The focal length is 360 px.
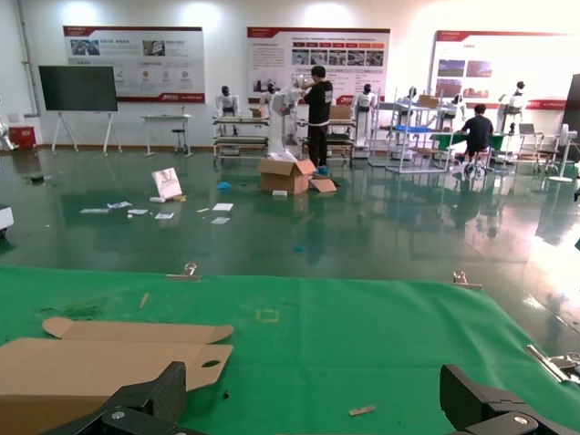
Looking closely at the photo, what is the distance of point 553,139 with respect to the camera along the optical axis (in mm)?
6644

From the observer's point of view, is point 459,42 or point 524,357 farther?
point 459,42

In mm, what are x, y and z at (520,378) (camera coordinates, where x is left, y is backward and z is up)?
(-319, -486, -224)

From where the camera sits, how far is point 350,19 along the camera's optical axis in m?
6.716

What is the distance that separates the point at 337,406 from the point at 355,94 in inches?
289.66

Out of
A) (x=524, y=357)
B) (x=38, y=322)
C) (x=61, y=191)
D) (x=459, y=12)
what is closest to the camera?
(x=524, y=357)

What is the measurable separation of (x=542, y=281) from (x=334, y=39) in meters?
5.779

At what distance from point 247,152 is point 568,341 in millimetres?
6097

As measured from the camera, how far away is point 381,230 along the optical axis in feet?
12.043

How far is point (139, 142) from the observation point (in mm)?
7382

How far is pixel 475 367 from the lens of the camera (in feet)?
1.663

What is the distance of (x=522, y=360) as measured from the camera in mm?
523

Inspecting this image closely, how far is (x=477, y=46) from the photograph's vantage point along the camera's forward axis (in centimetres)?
658.4

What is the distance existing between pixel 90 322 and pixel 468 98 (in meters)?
7.719

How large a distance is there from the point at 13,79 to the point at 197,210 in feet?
17.824

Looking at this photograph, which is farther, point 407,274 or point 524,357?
point 407,274

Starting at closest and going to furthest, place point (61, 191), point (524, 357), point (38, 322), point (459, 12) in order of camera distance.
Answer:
point (524, 357)
point (38, 322)
point (61, 191)
point (459, 12)

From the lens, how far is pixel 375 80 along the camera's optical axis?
705.7 centimetres

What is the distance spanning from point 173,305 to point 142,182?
474.5 cm

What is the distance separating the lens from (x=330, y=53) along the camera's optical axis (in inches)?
273.59

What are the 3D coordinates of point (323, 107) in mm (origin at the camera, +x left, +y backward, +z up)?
(-474, -5097, 1573)

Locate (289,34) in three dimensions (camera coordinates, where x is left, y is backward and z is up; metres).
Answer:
(0.009, -6.882, 3.541)
